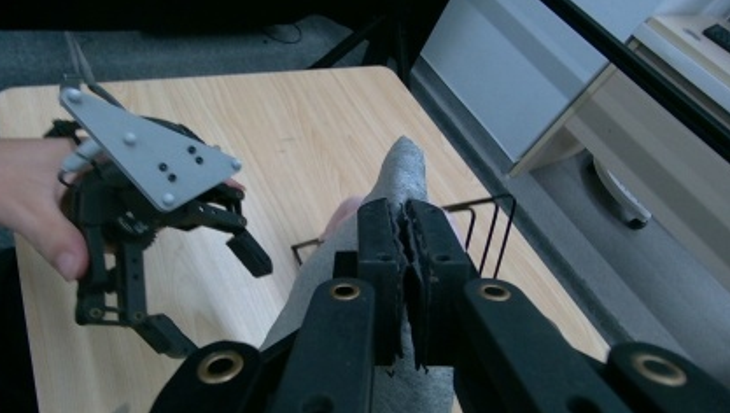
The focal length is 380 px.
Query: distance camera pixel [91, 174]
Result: 21.8 cm
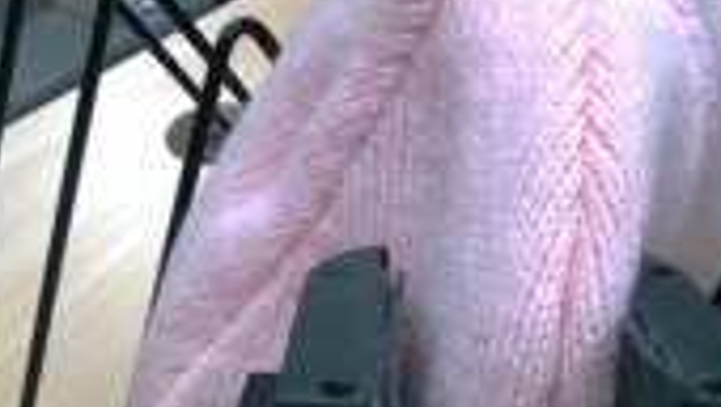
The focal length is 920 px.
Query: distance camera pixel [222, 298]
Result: 12.4 cm
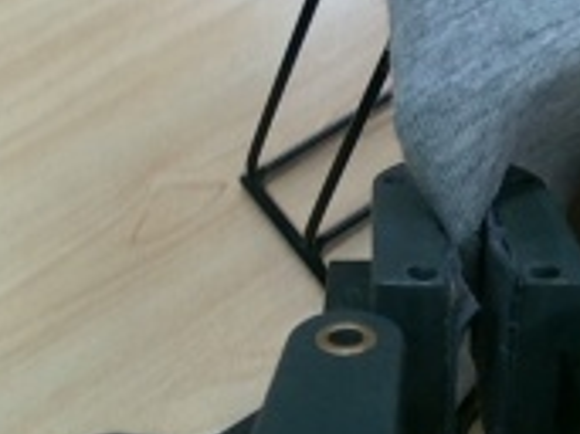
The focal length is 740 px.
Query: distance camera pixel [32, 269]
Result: 21.9 cm
